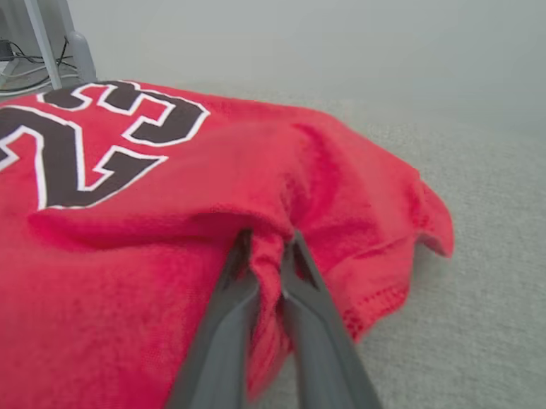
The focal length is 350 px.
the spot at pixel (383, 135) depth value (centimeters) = 25.9
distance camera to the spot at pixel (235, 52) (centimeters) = 65.6
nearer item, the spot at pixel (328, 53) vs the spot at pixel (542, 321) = spot at pixel (542, 321)
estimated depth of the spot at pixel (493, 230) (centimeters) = 18.3
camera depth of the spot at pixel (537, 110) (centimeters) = 55.6
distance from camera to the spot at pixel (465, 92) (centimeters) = 57.5
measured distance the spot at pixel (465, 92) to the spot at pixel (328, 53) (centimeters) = 24.0
